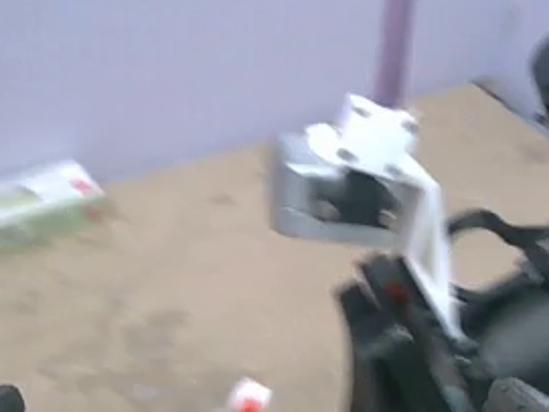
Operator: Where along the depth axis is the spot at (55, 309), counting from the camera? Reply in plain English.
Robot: The camera is 63.0 cm from the spot at (55, 309).
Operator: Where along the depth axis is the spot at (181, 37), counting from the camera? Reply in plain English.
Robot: The camera is 73.7 cm from the spot at (181, 37).
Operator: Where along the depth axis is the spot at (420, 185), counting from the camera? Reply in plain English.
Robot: The camera is 22.7 cm from the spot at (420, 185).
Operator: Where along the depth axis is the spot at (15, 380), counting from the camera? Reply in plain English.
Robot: The camera is 57.4 cm from the spot at (15, 380).
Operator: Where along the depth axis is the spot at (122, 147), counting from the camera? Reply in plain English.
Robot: The camera is 77.2 cm from the spot at (122, 147).
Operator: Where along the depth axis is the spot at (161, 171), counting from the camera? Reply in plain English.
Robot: The camera is 77.7 cm from the spot at (161, 171).
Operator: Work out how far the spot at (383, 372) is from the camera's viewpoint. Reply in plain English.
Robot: 24.6 cm or so.
